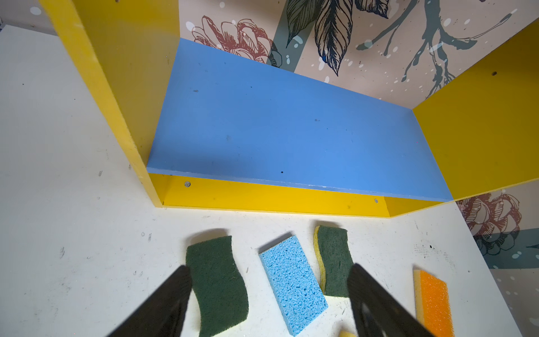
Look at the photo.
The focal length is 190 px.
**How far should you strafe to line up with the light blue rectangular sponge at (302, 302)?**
Right by 55 mm

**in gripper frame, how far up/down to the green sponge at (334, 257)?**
Down by 212 mm

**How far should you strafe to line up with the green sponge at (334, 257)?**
Right by 121 mm

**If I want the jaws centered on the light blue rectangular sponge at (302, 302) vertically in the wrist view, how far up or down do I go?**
Down by 238 mm

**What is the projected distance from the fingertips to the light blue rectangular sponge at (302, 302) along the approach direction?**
118 mm

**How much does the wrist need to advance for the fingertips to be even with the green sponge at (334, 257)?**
176 mm

